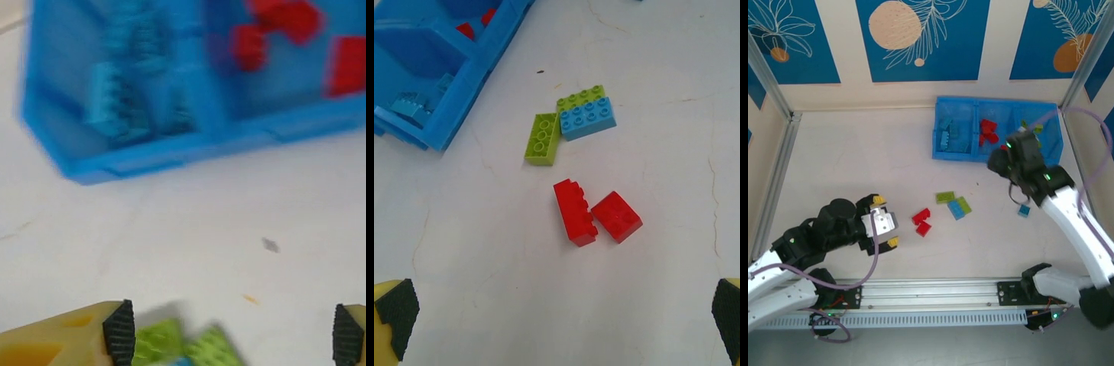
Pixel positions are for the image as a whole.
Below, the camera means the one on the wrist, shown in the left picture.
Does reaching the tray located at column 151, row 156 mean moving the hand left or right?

Confirmed: left.

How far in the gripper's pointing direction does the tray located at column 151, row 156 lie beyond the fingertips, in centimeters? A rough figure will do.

Roughly 24cm.

